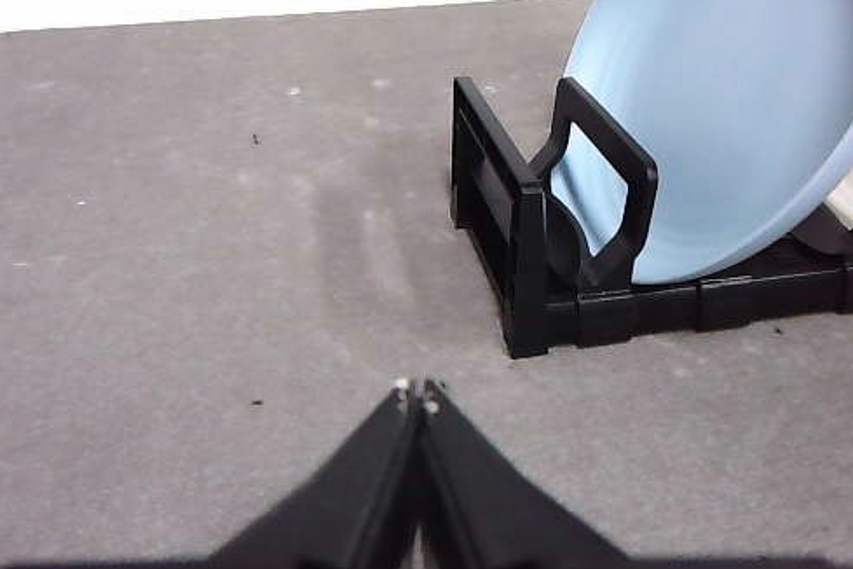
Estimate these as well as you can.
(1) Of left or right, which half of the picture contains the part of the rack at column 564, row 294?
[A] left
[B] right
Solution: B
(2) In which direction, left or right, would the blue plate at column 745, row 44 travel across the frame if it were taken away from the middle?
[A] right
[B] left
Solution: A
